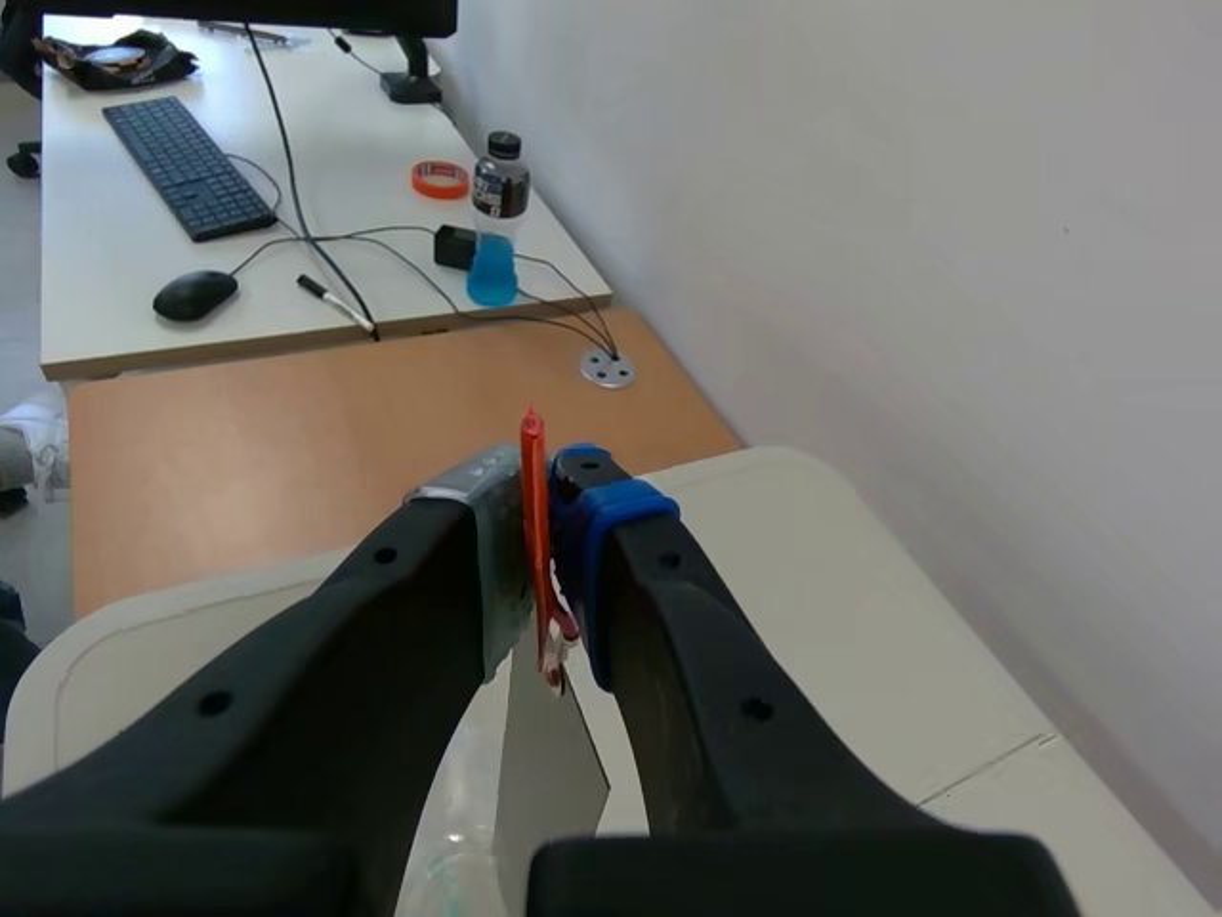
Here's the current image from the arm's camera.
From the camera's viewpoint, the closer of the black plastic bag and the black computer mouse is the black computer mouse.
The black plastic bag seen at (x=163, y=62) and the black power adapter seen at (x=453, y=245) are 0.693 m apart.
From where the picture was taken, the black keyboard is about 1.051 m away.
